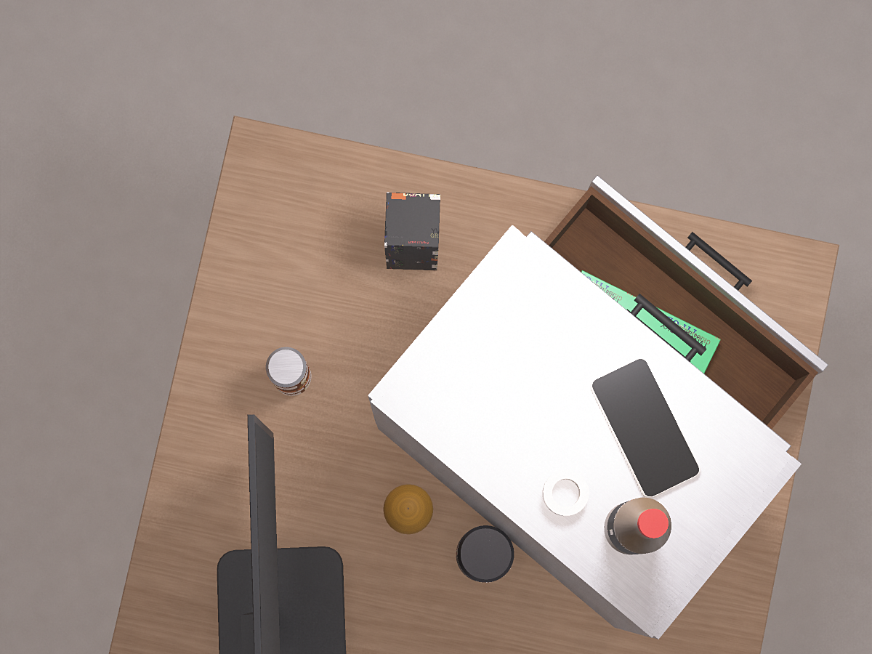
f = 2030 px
### For my lab report, what is the width of the can at 288,371?
~0.05m

### For my lab report, what is the width of the phone?
~0.07m

### Tell me the distance between the camera and the can at 288,371.
~2.63m

